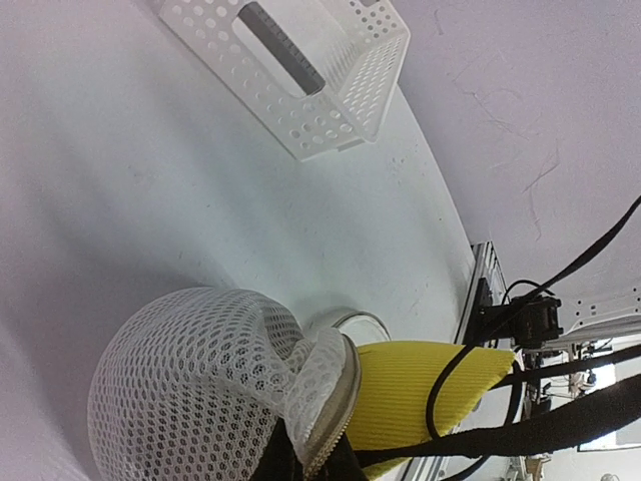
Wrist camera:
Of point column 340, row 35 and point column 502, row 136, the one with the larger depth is point column 502, row 136.
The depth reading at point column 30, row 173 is 15.0 cm.
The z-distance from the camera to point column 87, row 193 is 17.6 cm.
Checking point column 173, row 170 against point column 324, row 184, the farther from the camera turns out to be point column 324, row 184.
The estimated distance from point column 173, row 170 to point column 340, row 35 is 33.9 cm.
